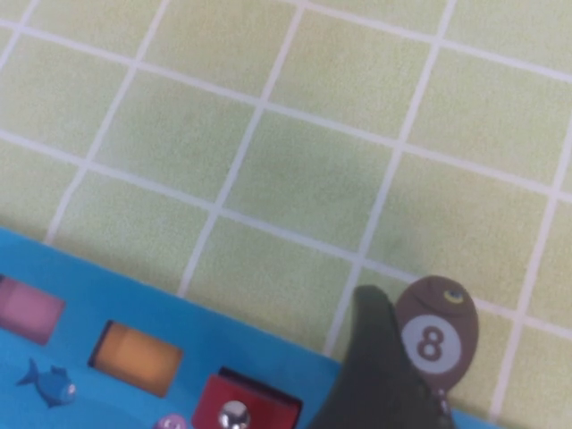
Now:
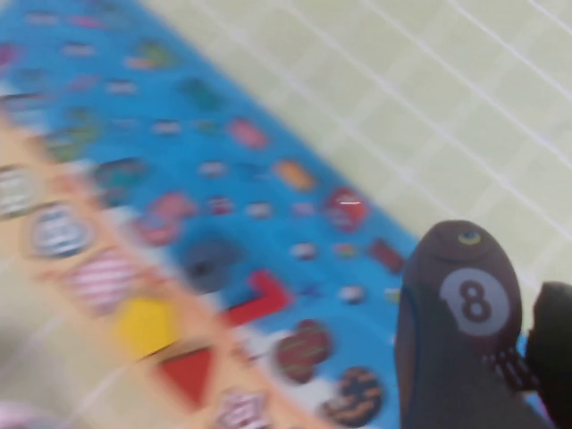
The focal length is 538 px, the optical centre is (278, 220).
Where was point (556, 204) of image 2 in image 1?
out of view
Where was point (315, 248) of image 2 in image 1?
out of view
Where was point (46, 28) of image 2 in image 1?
out of view
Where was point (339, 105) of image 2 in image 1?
[175, 183]
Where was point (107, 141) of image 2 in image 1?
out of view
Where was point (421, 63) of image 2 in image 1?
[292, 48]
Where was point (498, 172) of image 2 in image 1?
[519, 184]
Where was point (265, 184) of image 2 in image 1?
[82, 404]
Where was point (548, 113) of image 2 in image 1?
[557, 39]
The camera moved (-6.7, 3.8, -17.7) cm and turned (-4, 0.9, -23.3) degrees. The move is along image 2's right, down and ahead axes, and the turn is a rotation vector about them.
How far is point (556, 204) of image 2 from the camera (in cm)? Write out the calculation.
Same point in image 1: out of view, so can't triangulate
Estimated depth: about 34.5 cm
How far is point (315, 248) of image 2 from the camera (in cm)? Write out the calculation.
Same point in image 1: out of view, so can't triangulate
Estimated depth: about 33.1 cm
